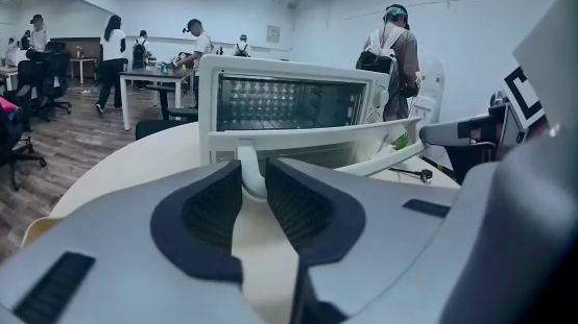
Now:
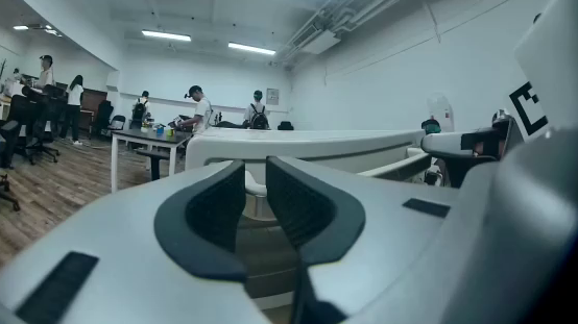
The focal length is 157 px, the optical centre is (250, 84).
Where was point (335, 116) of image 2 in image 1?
[332, 58]
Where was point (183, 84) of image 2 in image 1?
[181, 20]
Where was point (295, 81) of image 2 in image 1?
[298, 20]
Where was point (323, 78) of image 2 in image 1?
[326, 20]
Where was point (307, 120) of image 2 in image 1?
[306, 61]
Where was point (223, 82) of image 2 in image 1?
[223, 17]
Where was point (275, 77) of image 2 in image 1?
[278, 14]
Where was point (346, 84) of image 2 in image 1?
[348, 29]
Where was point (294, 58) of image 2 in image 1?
out of view
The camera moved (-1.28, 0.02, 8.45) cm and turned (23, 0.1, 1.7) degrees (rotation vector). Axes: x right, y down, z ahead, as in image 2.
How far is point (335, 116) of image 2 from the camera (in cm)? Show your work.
In image 1: (332, 58)
Lens distortion: too large to triangulate
Depth by eye ~ 317.1 cm
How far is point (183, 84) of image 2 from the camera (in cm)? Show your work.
In image 1: (181, 20)
Lens distortion: too large to triangulate
Depth by eye ~ 428.3 cm
